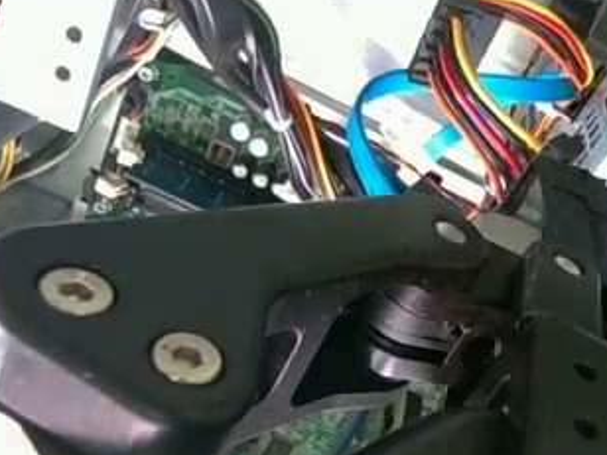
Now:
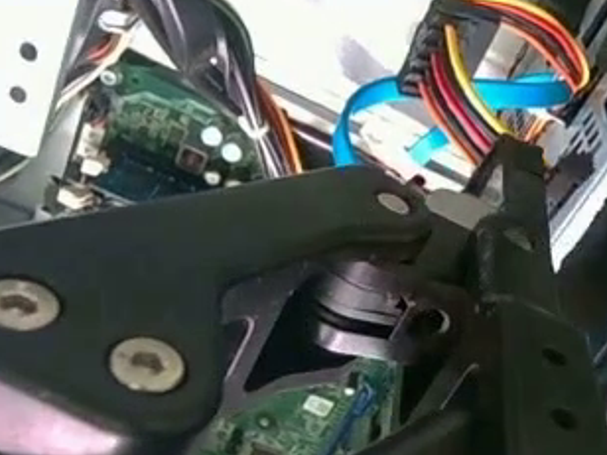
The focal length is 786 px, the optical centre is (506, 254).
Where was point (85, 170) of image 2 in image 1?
[121, 161]
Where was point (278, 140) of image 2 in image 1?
[302, 136]
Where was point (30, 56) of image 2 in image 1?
[75, 38]
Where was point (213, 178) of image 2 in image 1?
[241, 171]
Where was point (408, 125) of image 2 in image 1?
[425, 123]
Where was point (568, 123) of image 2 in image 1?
[573, 119]
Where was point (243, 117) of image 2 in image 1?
[268, 110]
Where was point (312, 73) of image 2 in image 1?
[337, 74]
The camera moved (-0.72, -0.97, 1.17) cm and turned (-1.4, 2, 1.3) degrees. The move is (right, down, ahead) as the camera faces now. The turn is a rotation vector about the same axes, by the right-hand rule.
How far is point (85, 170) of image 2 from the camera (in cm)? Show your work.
Match in image 1: (121, 161)
Lens distortion: small
Without the rotation = (121, 161) rotated by (1.4, -2, -1.3) degrees = (83, 149)
Parallax in y = 149 − 170 = -21 px
Pixels from centre = 149 − 254 = -105 px
Depth = (focal length × move down − pixels from centre × move ahead) ÷ parallax = (786 × (-0.97) − (-105) × 1.17) ÷ (-21) = (-762.42 − (-122.85)) ÷ (-21) = -639.57 ÷ (-21) = 30.5 cm
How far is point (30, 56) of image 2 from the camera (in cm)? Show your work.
Match in image 1: (75, 38)
Lens distortion: too large to triangulate
Depth ≈ 15.0 cm
